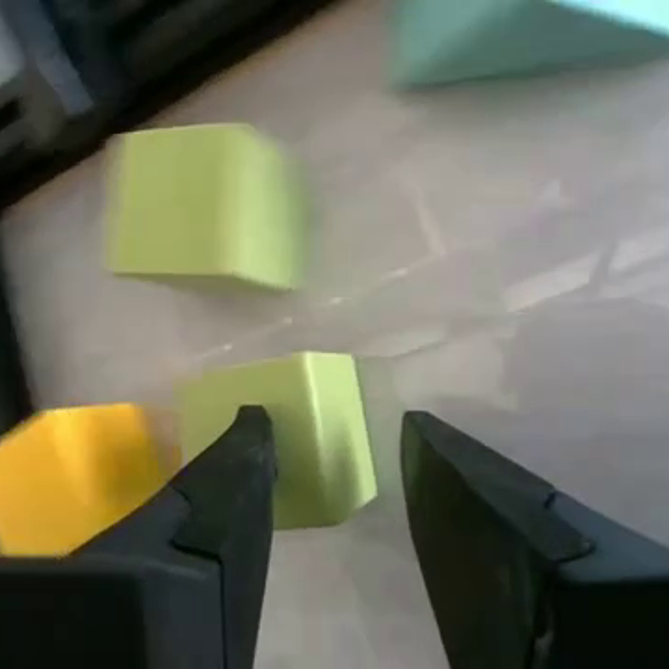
width of the yellow-green block @ (207, 216) in scene (cm) = 2.9
length (the yellow-green block @ (207, 216)) (cm) = 4.3
